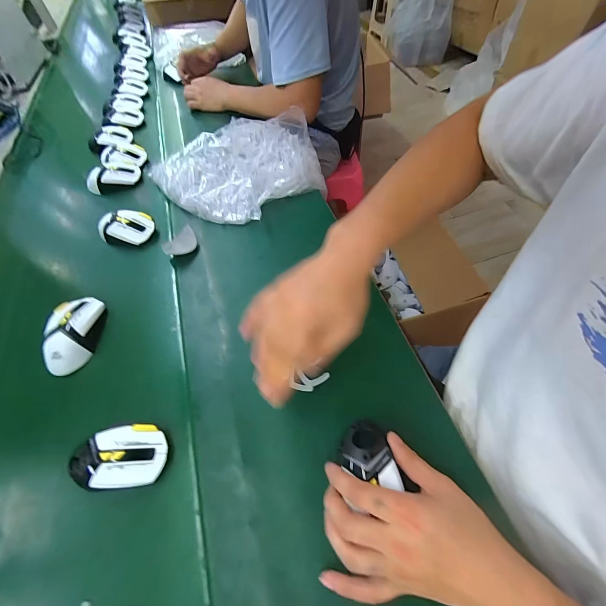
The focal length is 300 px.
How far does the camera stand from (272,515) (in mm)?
312

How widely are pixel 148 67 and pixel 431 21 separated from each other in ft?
6.381

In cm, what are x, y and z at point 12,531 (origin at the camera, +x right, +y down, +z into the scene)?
(-55.4, 43.7, 56.6)

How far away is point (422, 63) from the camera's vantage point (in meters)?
2.169

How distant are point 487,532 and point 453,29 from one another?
102.53 inches

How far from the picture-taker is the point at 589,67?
0.222 metres

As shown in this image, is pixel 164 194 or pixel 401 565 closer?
pixel 401 565

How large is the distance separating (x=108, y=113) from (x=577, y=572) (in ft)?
3.893

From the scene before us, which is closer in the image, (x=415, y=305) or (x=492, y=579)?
(x=492, y=579)

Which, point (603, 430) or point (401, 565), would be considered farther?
point (401, 565)

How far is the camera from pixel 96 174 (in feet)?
2.056

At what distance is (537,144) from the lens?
0.897 feet

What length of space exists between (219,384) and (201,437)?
0.064 m

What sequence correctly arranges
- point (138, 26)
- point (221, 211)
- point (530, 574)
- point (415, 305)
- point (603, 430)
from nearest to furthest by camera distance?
point (603, 430) → point (530, 574) → point (221, 211) → point (415, 305) → point (138, 26)

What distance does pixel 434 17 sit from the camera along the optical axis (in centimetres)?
190.1

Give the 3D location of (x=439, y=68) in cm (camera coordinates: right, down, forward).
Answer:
(98.9, -169.9, 214.5)

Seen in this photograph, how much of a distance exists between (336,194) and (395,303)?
458 millimetres

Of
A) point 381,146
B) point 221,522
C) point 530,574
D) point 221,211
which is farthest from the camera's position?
point 381,146

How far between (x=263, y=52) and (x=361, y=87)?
14.91 inches

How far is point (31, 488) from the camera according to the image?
0.587 m

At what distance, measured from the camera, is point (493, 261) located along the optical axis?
128.7 centimetres

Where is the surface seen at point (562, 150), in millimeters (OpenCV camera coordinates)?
(220, -129, 252)

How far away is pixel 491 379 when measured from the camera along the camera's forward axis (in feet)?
1.074
